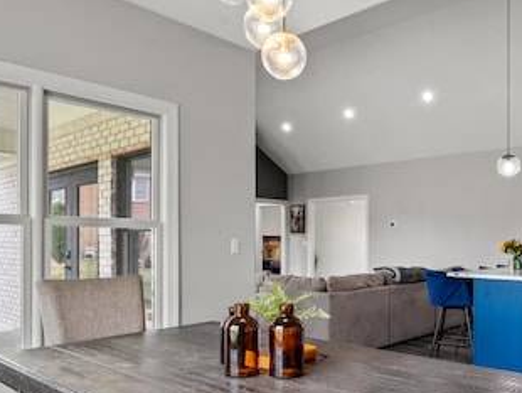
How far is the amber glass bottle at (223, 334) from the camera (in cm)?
151.3
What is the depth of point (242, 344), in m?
1.478
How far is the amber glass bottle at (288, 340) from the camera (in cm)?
146.4
